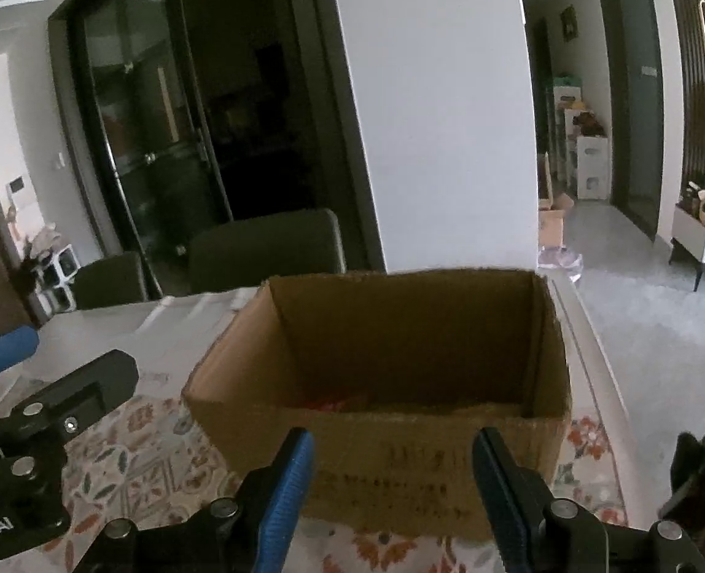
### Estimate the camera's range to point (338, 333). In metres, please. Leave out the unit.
0.34

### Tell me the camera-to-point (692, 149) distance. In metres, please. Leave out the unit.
1.44

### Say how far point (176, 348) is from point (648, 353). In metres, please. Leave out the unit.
1.68

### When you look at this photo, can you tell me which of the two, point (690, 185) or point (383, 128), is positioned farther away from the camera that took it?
point (690, 185)

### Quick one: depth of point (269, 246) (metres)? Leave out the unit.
0.74

